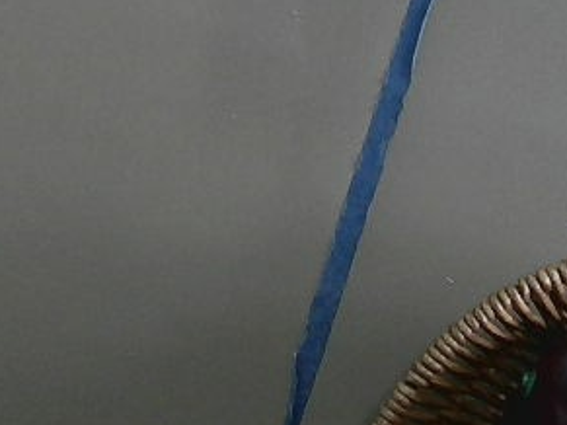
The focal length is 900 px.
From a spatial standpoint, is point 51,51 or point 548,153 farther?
point 51,51

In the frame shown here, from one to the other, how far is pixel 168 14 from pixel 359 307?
0.136m

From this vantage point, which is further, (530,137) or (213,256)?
(213,256)

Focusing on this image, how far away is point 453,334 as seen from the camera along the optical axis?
0.297 metres

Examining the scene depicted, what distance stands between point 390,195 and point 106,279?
0.380 ft

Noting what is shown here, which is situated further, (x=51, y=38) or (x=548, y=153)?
(x=51, y=38)

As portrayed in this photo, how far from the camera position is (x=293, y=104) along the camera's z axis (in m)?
0.350

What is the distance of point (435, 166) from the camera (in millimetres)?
341

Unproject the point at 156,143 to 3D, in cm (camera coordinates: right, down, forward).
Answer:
(-4.9, -2.7, 36.0)

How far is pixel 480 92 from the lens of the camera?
0.337m

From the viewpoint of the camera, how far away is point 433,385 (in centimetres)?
30.3

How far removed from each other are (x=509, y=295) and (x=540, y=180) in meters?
0.061

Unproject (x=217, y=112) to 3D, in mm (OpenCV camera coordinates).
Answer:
(-26, -39, 356)

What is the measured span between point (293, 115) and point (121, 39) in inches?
2.94

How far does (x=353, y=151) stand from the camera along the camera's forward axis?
1.136 ft

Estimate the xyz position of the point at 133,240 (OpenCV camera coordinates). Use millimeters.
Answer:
(-58, 11, 363)

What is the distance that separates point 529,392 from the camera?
11.80 inches

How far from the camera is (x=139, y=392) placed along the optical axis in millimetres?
364

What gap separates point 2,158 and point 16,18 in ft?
0.184

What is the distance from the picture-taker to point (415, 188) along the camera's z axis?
34.2cm
